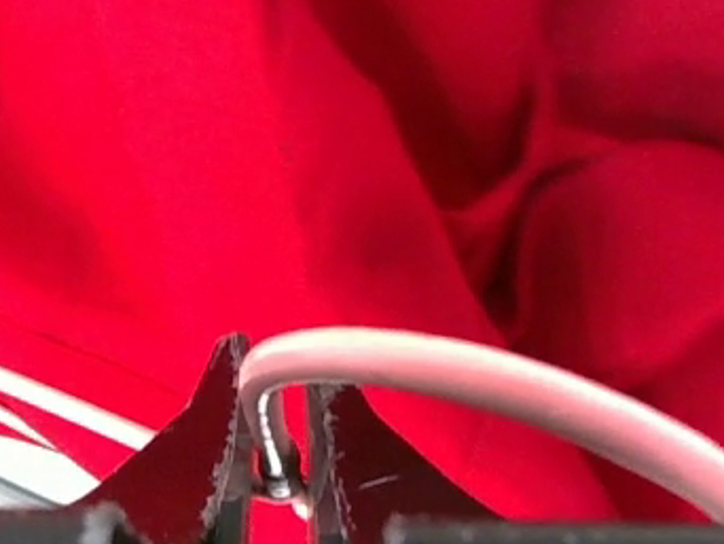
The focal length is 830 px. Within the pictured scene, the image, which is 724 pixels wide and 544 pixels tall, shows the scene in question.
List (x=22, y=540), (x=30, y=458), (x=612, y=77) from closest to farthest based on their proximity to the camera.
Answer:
(x=22, y=540)
(x=612, y=77)
(x=30, y=458)

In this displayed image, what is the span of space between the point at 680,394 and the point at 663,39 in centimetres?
8.9

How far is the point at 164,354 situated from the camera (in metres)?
0.27

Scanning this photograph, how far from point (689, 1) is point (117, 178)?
16.4 centimetres

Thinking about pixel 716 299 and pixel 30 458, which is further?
pixel 30 458

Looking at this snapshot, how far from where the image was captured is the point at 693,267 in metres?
0.21

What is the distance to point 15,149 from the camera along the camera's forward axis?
263 mm

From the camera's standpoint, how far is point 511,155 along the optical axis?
0.22 meters

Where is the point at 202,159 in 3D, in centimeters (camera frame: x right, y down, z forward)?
(-4.6, -3.2, 23.7)

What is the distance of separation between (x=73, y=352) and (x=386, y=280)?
0.13 m

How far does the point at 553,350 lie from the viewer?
0.740ft

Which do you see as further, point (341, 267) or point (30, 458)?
point (30, 458)

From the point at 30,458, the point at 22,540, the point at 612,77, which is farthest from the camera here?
the point at 30,458

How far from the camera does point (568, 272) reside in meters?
0.22

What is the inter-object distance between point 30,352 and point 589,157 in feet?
0.67

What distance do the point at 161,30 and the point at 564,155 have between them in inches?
4.49

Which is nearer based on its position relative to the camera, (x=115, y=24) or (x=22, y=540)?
(x=22, y=540)

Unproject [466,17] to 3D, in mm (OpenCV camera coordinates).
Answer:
(25, -61, 203)

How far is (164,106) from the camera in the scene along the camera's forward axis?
0.776 feet

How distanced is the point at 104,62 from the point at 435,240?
0.367 ft

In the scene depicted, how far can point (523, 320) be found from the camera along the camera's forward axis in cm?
22.9

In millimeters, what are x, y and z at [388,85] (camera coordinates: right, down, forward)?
(6, -48, 215)

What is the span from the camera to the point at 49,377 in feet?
0.96
